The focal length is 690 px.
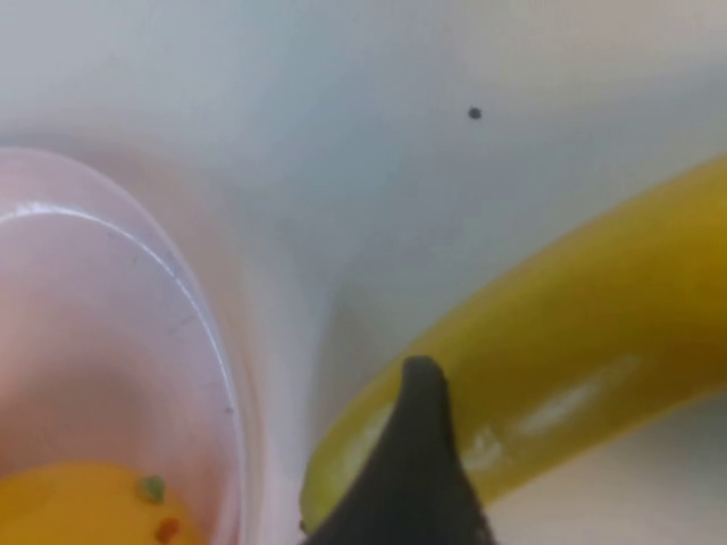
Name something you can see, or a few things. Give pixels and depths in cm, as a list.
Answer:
- banana (568, 329): 11.8 cm

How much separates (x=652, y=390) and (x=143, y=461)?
0.145 meters

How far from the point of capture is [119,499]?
16.3 centimetres

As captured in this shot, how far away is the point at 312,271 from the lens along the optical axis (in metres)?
0.190

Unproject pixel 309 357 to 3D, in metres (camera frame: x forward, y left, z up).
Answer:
(0.187, 0.014, -0.019)

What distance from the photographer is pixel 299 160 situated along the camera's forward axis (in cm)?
19.6

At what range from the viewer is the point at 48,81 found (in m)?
0.242

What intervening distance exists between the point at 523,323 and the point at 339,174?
0.085 meters

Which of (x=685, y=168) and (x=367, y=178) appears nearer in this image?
(x=685, y=168)

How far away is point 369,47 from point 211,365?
0.325 feet

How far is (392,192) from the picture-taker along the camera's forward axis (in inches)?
7.20

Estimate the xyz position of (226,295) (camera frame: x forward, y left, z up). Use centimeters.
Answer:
(19.7, 3.8, -0.2)

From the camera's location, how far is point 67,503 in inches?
6.25

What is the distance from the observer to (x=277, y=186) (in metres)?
0.198

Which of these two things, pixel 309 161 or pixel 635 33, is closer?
pixel 635 33

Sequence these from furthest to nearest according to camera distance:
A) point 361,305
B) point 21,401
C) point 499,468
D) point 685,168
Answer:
point 21,401, point 361,305, point 685,168, point 499,468

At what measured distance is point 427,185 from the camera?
0.588ft

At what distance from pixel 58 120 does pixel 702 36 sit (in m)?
0.197
